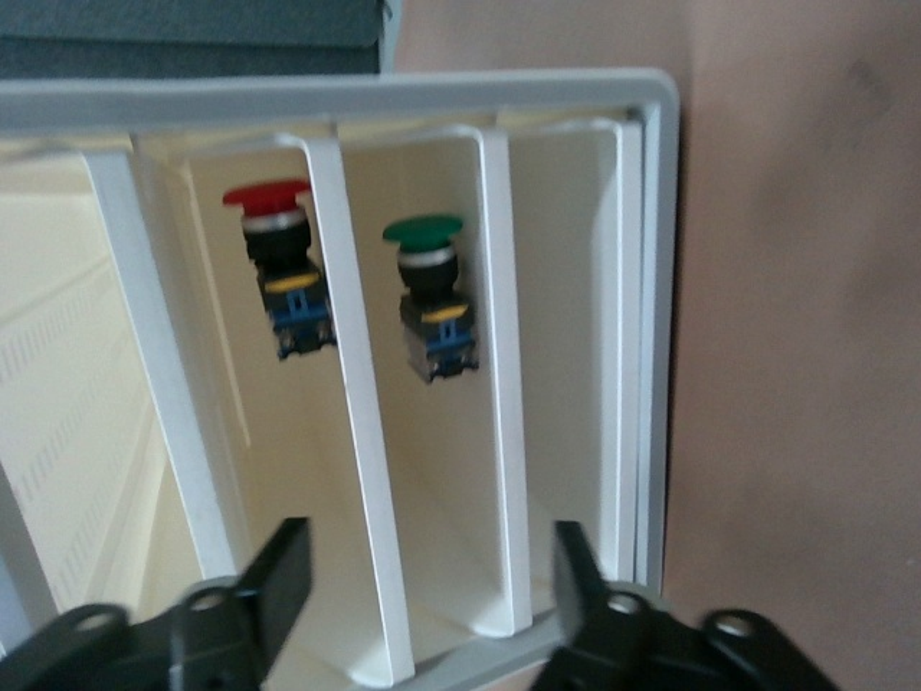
To drag the red-capped button at (266, 197) away from the green-capped button at (420, 233), should I pull it rightward in the picture? no
In a horizontally flipped copy of this photo, which side would the green-capped button at (420, 233) be on compared with the red-capped button at (266, 197), left or right? left
